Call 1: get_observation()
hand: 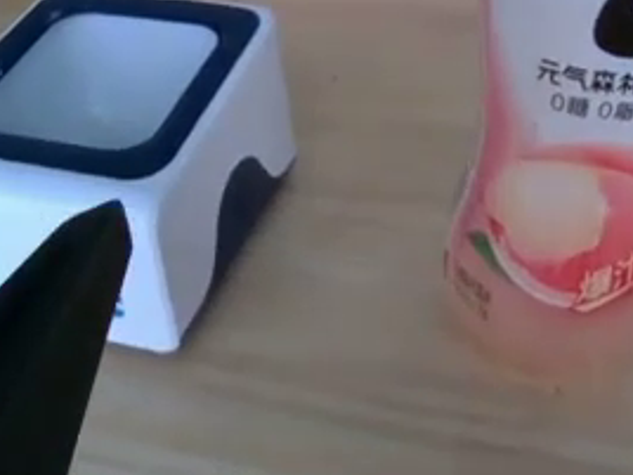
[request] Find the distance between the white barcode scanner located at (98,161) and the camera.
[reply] 0.220 m
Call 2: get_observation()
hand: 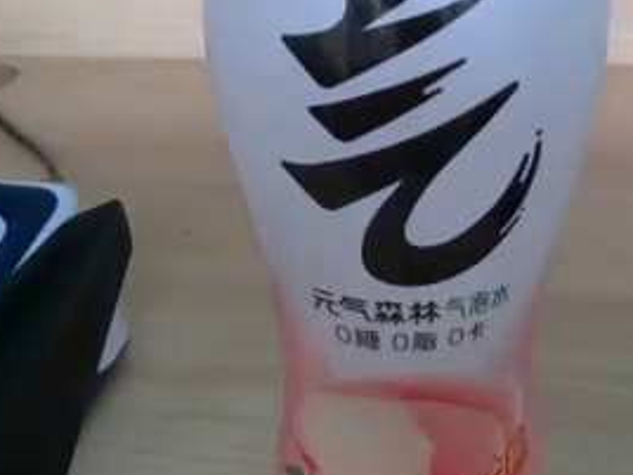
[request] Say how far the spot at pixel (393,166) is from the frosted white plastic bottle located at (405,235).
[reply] 0.012 m
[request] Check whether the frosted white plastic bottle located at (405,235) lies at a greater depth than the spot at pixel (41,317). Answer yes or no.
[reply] Yes
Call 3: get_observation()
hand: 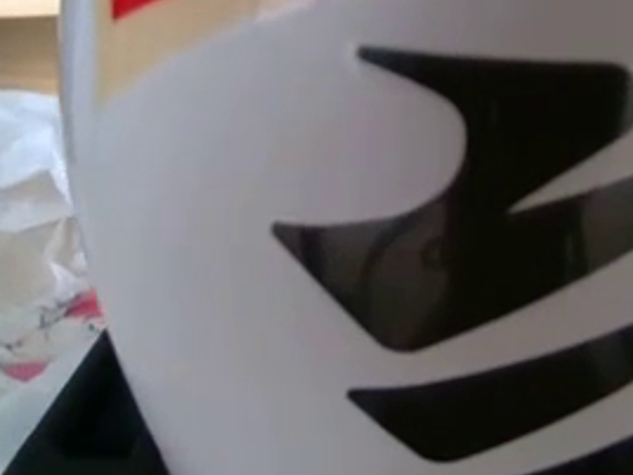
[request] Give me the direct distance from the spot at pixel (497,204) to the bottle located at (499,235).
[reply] 0.002 m
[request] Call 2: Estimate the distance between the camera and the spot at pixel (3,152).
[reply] 0.426 m
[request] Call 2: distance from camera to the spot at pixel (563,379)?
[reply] 0.262 m
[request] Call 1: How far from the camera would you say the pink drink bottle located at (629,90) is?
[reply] 0.159 m
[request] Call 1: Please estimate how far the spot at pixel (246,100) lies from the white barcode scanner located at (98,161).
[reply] 0.055 m
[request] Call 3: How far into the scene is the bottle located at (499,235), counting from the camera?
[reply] 0.053 m
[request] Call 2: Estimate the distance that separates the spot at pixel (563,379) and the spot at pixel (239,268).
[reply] 0.139 m
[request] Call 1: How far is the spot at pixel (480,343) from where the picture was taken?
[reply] 0.245 m
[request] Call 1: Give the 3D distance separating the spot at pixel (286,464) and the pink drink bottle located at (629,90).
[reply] 0.132 m
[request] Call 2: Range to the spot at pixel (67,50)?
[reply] 0.501 m
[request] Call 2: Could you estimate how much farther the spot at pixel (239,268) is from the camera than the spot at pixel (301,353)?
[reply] 0.179 m
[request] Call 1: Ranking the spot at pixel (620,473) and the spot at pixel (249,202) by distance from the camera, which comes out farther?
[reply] The spot at pixel (249,202)
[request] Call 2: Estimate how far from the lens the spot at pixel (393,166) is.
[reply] 0.111 m
